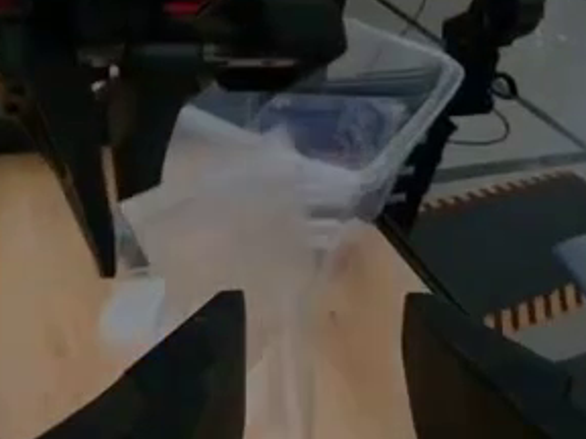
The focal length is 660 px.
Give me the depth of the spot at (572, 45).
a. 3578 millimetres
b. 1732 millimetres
a. 3578 millimetres
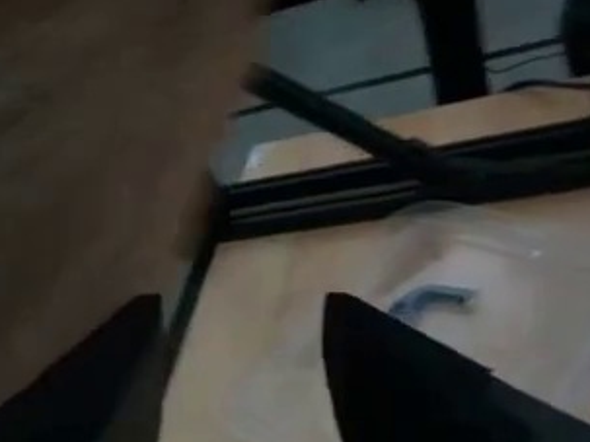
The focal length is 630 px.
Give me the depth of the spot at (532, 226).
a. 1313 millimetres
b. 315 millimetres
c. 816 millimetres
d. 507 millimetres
d. 507 millimetres
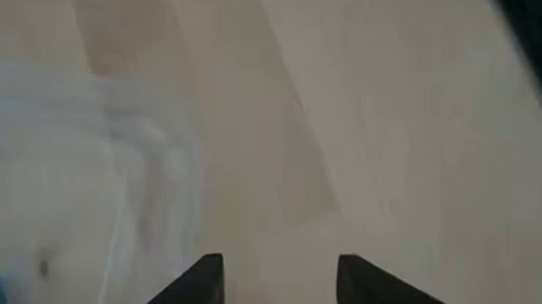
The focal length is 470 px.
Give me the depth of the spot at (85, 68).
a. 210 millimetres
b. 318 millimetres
a. 210 millimetres
